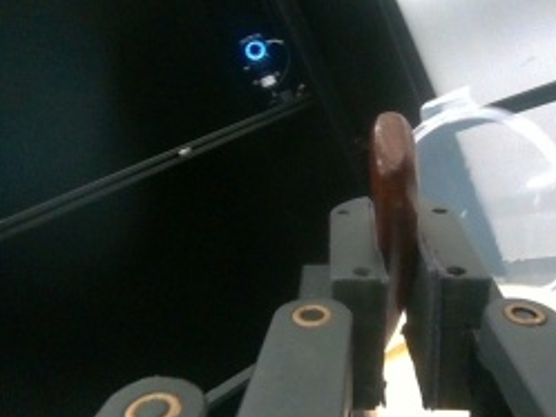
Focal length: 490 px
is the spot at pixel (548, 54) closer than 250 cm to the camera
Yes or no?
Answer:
yes
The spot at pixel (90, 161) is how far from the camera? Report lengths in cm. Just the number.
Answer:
122.9
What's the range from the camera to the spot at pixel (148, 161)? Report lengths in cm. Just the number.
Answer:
129.6
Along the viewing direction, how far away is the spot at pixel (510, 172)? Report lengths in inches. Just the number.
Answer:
11.0
